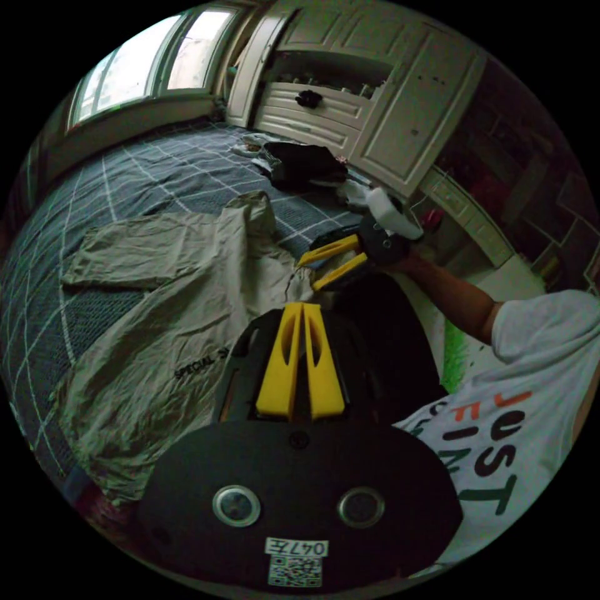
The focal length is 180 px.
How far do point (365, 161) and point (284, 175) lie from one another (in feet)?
2.855

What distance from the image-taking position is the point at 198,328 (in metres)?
0.245

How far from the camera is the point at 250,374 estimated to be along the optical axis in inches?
2.82

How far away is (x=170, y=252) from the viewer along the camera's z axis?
30.3 cm

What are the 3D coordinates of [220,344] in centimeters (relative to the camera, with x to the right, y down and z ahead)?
(-12.4, 6.0, 24.7)

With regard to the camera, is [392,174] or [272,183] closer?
[272,183]

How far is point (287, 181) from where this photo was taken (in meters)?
0.632

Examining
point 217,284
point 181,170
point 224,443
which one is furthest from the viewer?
point 181,170

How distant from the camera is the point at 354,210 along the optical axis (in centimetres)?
73.3

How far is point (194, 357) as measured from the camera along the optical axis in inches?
8.72

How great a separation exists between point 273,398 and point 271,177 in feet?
2.668

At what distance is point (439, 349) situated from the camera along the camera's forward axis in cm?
119.0

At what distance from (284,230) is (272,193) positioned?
25.0cm

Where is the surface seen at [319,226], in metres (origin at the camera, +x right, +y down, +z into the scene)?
(0.057, -0.269, 0.569)

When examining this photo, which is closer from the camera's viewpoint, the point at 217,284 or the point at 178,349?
the point at 178,349

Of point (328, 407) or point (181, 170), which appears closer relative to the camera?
point (328, 407)

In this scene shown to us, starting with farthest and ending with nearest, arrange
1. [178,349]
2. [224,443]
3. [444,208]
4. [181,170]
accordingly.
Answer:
[444,208], [181,170], [178,349], [224,443]

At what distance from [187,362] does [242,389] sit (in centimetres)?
21.0

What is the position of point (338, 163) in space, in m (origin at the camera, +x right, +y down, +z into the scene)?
(0.179, -0.703, 0.698)

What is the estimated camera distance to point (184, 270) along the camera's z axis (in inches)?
11.08

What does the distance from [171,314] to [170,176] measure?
2.344 feet

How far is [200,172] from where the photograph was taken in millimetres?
567

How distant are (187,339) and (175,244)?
232 millimetres
